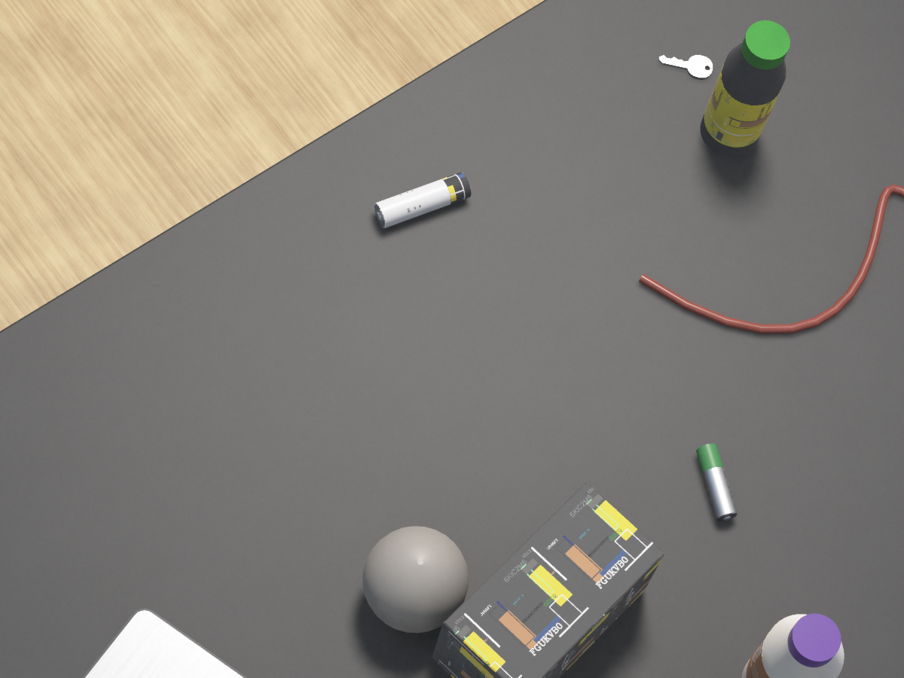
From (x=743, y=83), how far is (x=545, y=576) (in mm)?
371

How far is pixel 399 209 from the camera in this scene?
1684 mm

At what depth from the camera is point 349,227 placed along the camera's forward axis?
5.560ft

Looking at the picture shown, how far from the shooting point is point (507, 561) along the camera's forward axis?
152.9cm

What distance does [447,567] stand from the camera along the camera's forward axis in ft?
5.041

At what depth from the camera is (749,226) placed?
1726 mm

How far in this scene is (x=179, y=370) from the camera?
1639 millimetres

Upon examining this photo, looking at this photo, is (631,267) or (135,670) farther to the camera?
(631,267)

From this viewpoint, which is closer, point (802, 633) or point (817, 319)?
point (802, 633)

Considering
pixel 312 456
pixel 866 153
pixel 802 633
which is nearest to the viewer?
pixel 802 633

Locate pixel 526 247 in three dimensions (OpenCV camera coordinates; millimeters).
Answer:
(51, -63, 1702)

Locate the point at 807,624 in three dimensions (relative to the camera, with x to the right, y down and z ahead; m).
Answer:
(0.215, 0.173, 1.502)

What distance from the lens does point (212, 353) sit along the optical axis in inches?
64.82

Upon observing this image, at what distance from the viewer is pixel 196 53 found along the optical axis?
2.492 metres

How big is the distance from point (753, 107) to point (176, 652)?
0.531 metres

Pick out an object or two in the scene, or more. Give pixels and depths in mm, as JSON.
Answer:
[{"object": "bottle", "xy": [746, 90], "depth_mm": 1666}, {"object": "battery", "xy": [716, 482], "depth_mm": 1630}]

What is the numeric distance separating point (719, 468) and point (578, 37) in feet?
1.124

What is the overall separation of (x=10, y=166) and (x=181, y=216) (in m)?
0.175
